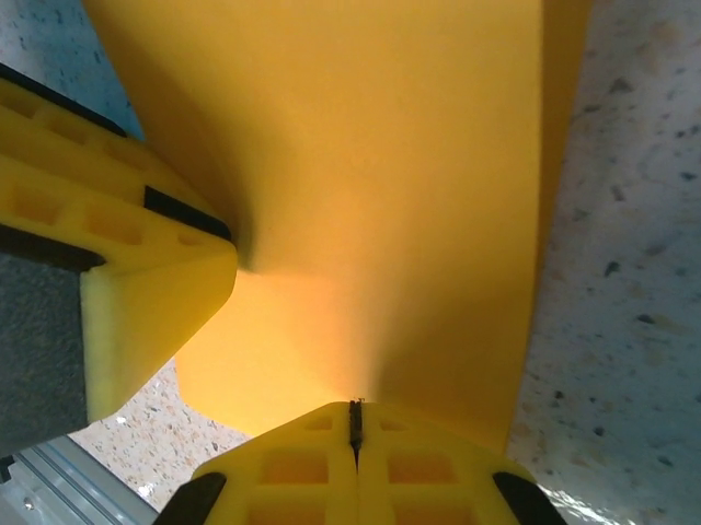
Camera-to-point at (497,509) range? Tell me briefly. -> 5.5 centimeters or so.
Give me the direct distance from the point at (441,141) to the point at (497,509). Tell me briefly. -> Estimated: 5.4 centimeters.
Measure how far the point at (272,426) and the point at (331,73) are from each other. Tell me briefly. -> About 9.5 centimeters.
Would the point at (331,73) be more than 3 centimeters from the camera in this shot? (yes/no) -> yes
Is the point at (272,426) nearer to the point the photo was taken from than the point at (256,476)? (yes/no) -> no
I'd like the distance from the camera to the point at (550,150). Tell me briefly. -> It's roughly 6.3 centimeters from the lens.
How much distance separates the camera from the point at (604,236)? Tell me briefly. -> The camera is 6.3 centimeters from the point at (604,236).
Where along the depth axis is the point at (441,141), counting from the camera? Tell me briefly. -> Roughly 7.0 centimeters from the viewpoint.
